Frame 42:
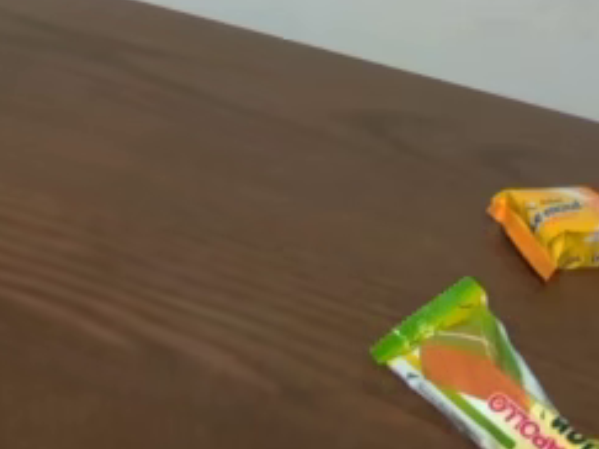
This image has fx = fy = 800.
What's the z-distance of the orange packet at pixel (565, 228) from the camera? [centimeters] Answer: Estimated at 42.7 cm.
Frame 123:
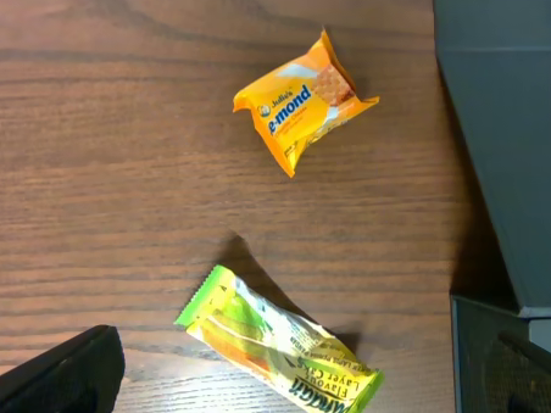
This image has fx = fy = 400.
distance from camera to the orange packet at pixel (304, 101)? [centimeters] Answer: About 23.7 cm from the camera.
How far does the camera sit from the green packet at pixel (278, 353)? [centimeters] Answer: Roughly 23.2 cm from the viewpoint.
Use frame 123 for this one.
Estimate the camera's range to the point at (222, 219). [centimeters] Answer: Depth: 26.1 cm.
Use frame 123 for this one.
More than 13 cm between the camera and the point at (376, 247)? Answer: Yes
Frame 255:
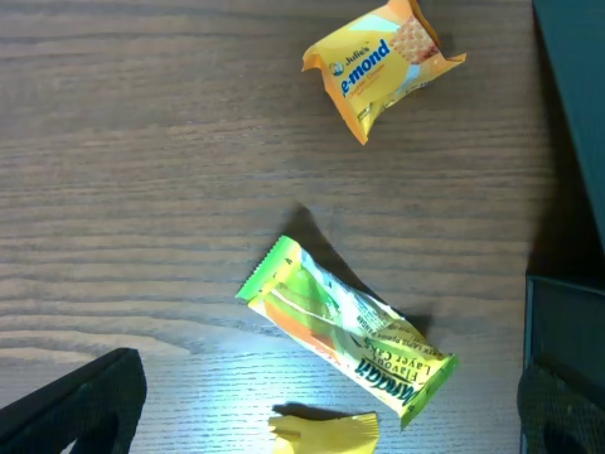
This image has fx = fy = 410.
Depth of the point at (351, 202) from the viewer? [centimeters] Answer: It's 24.6 cm away.
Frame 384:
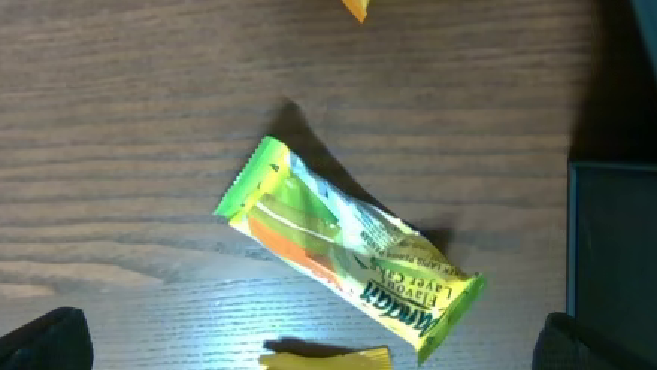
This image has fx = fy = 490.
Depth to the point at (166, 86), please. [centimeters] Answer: 24.0 cm or so.
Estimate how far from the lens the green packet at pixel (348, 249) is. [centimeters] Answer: It's about 22.4 cm away.
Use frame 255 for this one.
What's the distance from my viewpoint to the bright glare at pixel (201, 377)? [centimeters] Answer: Estimated at 25.5 cm.
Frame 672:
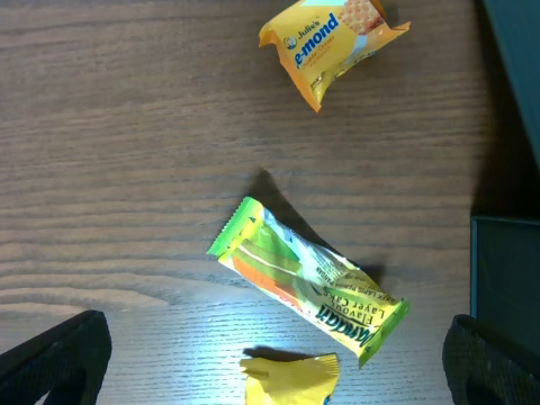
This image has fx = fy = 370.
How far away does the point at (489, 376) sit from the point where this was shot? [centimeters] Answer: The camera is 7.5 cm from the point at (489, 376).
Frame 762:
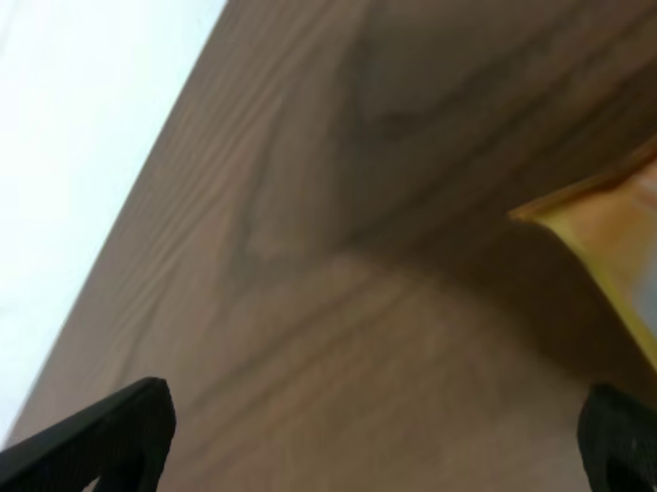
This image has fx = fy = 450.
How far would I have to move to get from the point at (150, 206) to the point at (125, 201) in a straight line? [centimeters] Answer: About 3.0 cm apart.
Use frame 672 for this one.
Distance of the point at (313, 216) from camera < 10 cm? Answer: No
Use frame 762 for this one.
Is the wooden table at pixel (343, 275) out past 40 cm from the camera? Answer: No
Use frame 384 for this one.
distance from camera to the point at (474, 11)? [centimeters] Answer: I'd estimate 23.3 cm.
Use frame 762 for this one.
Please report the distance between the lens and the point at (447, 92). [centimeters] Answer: Close to 14.1 cm.
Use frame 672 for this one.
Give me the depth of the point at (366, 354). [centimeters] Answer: Approximately 21.7 cm.
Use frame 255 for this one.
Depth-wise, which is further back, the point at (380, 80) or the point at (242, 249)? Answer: It's the point at (242, 249).
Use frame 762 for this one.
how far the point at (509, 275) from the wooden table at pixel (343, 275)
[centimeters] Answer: Straight line: 6.4 cm.
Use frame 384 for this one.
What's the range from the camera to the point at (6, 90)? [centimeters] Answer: 24.2 cm or so.
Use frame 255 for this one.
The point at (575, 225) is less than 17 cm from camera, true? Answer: No
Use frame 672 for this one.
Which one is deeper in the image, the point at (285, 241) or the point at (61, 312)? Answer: The point at (61, 312).
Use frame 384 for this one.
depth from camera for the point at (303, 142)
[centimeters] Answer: Close to 24.1 cm.
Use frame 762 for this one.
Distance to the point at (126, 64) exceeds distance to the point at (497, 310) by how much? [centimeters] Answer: Close to 11.5 cm.
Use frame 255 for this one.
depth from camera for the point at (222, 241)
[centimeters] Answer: About 25.4 cm.
